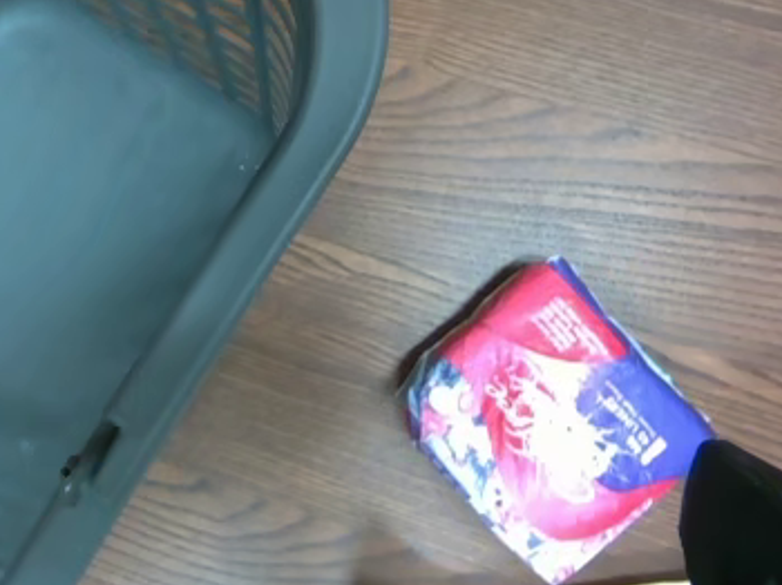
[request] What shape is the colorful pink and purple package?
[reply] Roughly rectangular
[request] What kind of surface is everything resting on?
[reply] A brown wood-grain surface
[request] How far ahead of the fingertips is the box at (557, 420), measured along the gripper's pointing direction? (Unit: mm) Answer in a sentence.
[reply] Only counting the approach direction, the box at (557, 420) is forward of the fingertip plane by 223mm.
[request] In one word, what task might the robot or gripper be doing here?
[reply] Packing
